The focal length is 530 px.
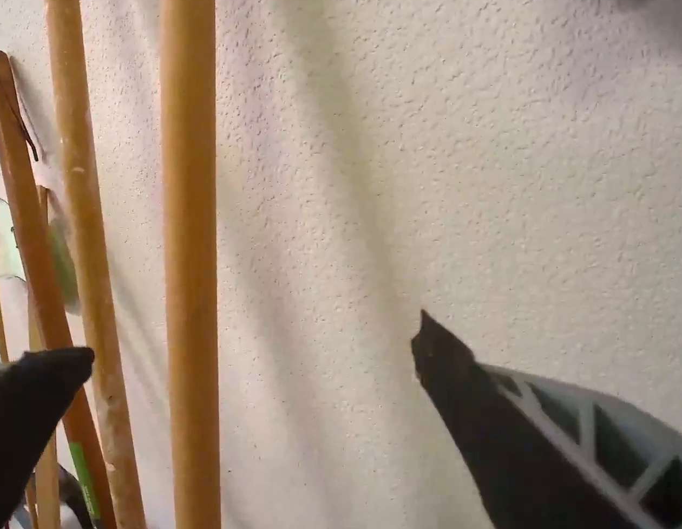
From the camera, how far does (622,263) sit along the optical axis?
0.799 ft

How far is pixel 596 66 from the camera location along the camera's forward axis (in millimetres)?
213

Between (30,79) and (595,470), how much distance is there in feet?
1.903

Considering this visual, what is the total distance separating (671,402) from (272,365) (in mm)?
279

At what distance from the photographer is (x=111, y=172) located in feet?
1.505

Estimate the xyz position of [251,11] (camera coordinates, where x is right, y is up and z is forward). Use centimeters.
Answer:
(-4.9, 15.0, 29.4)

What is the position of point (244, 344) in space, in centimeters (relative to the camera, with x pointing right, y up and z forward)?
(-7.9, -6.9, 44.7)

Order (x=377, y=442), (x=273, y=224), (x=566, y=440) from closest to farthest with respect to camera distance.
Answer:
(x=566, y=440) < (x=273, y=224) < (x=377, y=442)

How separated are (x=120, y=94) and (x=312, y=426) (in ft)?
1.039

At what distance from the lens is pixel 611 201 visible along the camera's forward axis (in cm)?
23.5

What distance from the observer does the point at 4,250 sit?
70.1 centimetres

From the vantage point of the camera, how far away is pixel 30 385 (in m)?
0.090

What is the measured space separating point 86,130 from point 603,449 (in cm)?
33.4

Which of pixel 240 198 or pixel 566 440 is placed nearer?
pixel 566 440

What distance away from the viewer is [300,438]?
0.459 metres

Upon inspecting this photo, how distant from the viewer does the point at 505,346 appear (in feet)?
0.980

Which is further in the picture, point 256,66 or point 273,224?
point 273,224

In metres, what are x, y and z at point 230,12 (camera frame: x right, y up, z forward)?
(-0.064, 0.154, 0.302)

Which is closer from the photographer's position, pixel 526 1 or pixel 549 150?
pixel 526 1

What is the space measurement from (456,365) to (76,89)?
0.309 metres

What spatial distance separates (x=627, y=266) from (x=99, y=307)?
1.013 feet

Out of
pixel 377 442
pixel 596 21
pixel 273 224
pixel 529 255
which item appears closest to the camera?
pixel 596 21

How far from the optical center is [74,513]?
1052 mm
